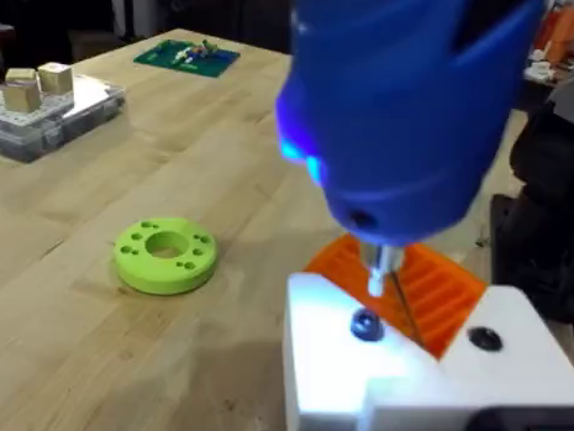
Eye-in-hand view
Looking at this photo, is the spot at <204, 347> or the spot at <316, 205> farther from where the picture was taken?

spot at <316, 205>

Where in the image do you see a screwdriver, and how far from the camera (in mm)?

<407, 103>, 72 mm

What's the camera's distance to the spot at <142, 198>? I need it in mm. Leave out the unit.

470

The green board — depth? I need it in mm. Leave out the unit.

821

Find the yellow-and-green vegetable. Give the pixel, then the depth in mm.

No yellow-and-green vegetable visible

